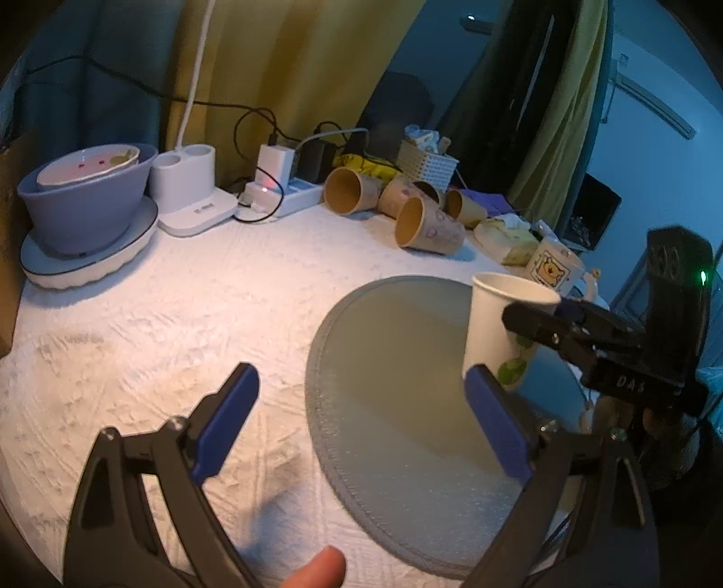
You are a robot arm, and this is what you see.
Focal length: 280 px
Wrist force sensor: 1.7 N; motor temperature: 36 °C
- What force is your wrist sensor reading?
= 1.7 N
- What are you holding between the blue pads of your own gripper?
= Nothing, my gripper is open and empty.
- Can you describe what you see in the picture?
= A table with a white textured cover holds a round grey mat, several cups, stacked bowls and a power strip, while a second gripper on the right is at a white cup with a green leaf design.
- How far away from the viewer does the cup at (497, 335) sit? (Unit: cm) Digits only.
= 17.5
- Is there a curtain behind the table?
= Yes, there is a curtain behind the table.
